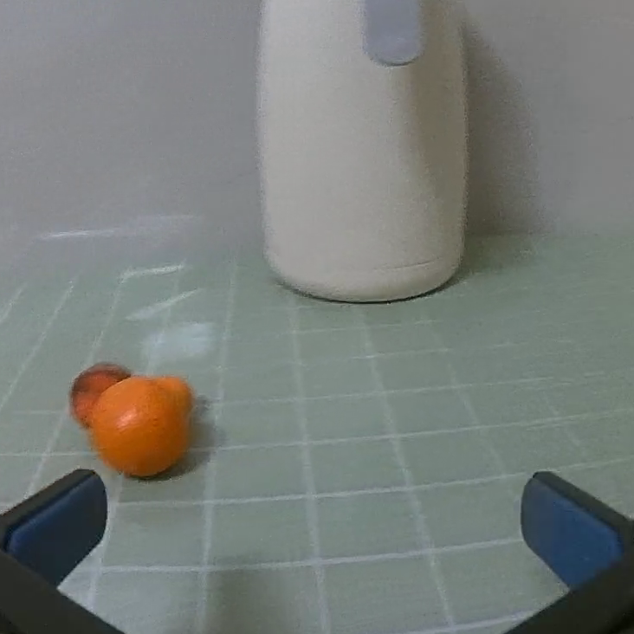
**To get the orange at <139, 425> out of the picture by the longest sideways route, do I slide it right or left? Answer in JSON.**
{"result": "right"}

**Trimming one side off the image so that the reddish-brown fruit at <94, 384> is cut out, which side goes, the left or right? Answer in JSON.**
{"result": "left"}

